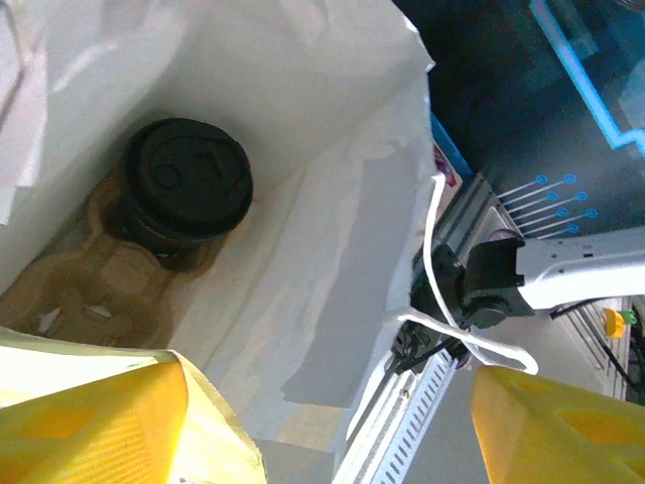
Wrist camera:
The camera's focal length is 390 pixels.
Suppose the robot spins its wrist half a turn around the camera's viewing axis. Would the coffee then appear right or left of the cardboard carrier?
left

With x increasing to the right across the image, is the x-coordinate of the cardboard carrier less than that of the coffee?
yes

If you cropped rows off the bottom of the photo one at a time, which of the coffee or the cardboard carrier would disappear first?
the cardboard carrier

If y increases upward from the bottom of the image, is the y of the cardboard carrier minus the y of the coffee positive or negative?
negative

